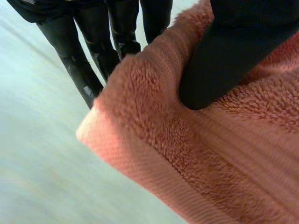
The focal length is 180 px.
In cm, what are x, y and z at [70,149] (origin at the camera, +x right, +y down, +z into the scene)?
(-22.5, 10.2, 51.5)

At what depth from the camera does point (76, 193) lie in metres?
0.49

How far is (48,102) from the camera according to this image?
538 mm

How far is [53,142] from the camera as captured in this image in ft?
1.69

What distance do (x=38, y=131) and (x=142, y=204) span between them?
0.36 meters

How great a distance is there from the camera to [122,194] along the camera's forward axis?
0.51 m

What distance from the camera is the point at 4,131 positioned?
50.1 centimetres

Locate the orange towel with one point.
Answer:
[201,159]

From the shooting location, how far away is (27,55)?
22.11 inches

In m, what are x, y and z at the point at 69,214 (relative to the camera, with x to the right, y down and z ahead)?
(-0.210, 0.265, 0.477)

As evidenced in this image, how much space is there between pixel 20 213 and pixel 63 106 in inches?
11.64

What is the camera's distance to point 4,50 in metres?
0.56

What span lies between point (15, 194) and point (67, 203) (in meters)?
0.13

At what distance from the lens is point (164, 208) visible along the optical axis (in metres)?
0.52

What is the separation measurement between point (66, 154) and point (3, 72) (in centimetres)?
31.3

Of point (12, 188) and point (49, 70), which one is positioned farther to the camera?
point (49, 70)
